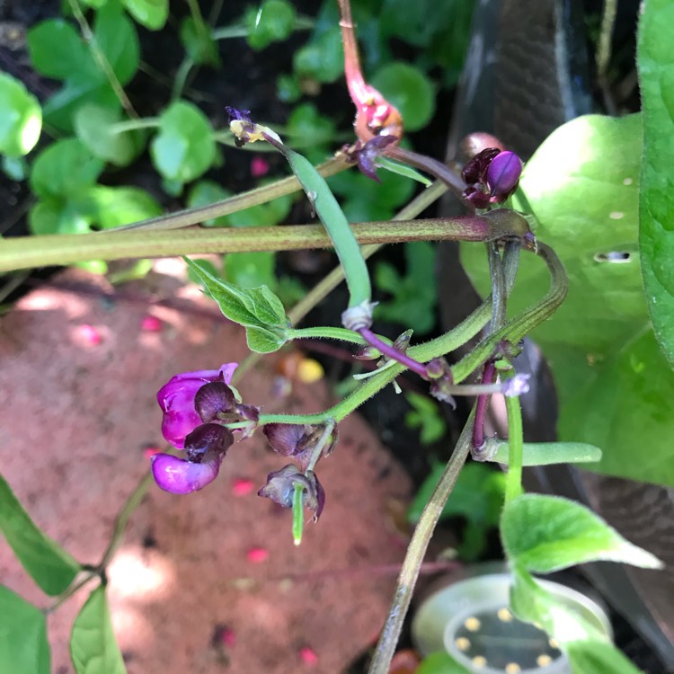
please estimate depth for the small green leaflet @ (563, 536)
Roughly 212 mm.
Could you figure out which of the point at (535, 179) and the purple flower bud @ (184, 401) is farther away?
The point at (535, 179).
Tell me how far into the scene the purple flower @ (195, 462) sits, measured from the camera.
Roughly 232 mm.
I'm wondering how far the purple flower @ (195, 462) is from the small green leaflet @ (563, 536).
Roughly 81 mm.
